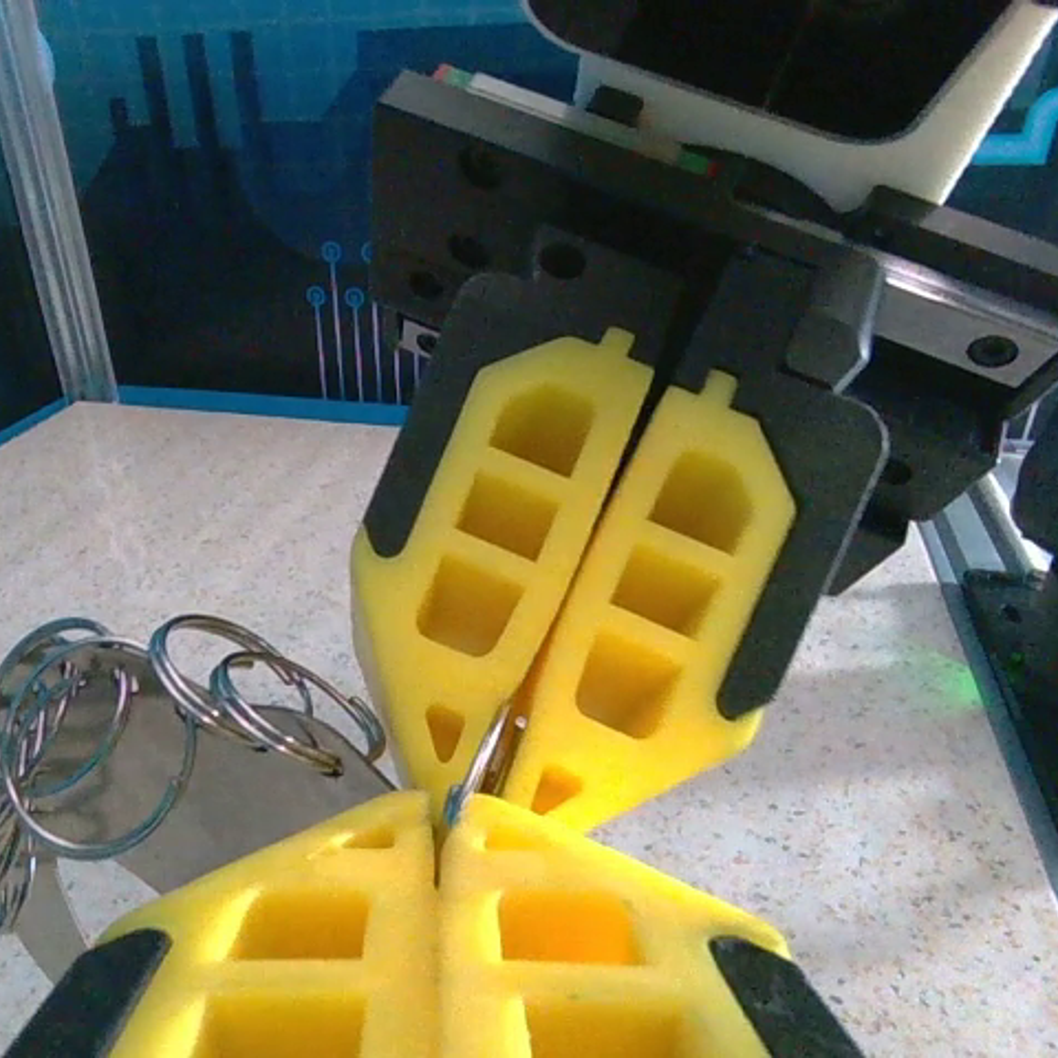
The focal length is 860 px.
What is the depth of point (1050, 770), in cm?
35.4
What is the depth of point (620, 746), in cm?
9.9
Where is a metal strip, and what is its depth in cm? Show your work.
Location: (69, 329)
Opposite edges: (17, 207), (75, 193)
Apparent size = sqrt((75 - 17)**2 + (207 - 193)**2) = 60 px
Actual size ~ 5.2 cm
Depth = focal length * actual size / apparent size = 860 * 5.2 / 60 = 74.5 cm
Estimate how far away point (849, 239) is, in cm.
11.7
